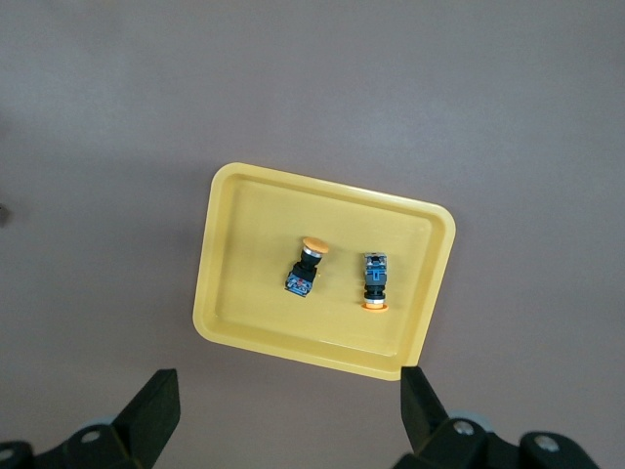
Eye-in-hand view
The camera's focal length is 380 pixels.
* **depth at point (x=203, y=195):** 0.538 m.
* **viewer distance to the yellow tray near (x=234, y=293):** 0.563 m.
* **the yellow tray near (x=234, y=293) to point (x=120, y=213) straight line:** 0.205 m.
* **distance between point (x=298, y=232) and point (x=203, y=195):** 0.144 m.
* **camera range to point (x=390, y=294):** 0.548 m.
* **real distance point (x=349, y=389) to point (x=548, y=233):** 0.366 m.
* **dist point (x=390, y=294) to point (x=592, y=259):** 0.281 m.
